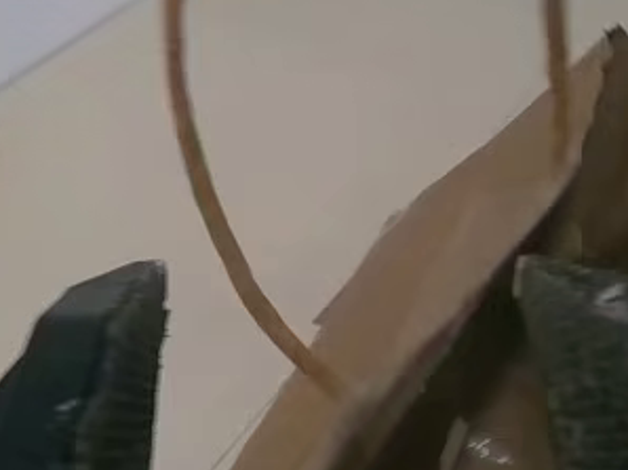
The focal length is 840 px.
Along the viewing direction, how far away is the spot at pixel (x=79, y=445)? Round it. ~7 centimeters
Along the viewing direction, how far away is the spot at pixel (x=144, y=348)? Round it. ~9 centimeters
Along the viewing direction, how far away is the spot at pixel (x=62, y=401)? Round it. ~7 centimeters
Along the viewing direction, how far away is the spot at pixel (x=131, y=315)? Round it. ~8 centimeters
